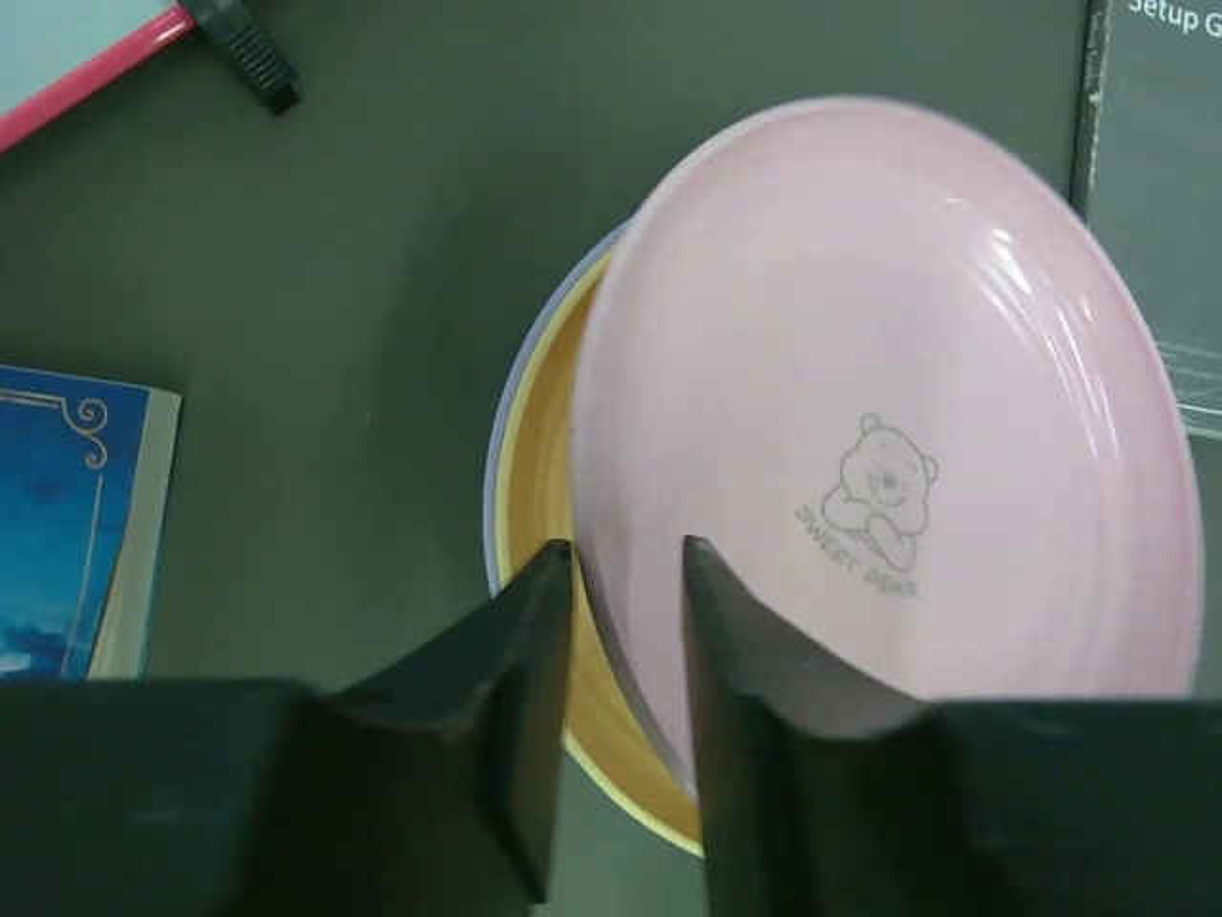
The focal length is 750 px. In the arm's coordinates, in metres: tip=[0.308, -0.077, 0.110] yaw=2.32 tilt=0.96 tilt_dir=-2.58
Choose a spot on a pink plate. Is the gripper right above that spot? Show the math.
Pink plate: pixel (871, 371)
Going straight down, the gripper lands at: (623, 555)
Error right in the image ≈ 0.073 m
Error up in the image ≈ 0.046 m
Image right, in the arm's axes = (cos(yaw), sin(yaw)) = (cos(2.32), sin(2.32)) = (-0.681, 0.732)
Image up, in the arm's axes = (-sin(yaw), cos(yaw)) = (-0.732, -0.681)
Move = error right * image right + error up * image up = 0.073 * (-0.681, 0.732) + 0.046 * (-0.732, -0.681) = (-0.083, 0.022) m
Target = tip + move = (0.308, -0.077) + (-0.083, 0.022) = (0.225, -0.055) m
Length of the move = sqrt((-0.083)^2 + 0.022^2) = 0.086 m
Lined up (within 0.02 m)? 0.086 >= 0.02, so no
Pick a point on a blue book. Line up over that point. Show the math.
Blue book: pixel (86, 444)
Going straight down, the gripper lands at: (623, 555)
Error right in the image ≈ -0.123 m
Error up in the image ≈ 0.026 m
Image right, in the arm's axes = (cos(yaw), sin(yaw)) = (cos(2.32), sin(2.32)) = (-0.681, 0.732)
Image up, in the arm's axes = (-sin(yaw), cos(yaw)) = (-0.732, -0.681)
Move = error right * image right + error up * image up = -0.123 * (-0.681, 0.732) + 0.026 * (-0.732, -0.681) = (0.065, -0.108) m
Target = tip + move = (0.308, -0.077) + (0.065, -0.108) = (0.373, -0.185) m
Length of the move = sqrt(0.065^2 + (-0.108)^2) = 0.126 m
Lined up already (within 0.02 m)? 0.126 >= 0.02, so no
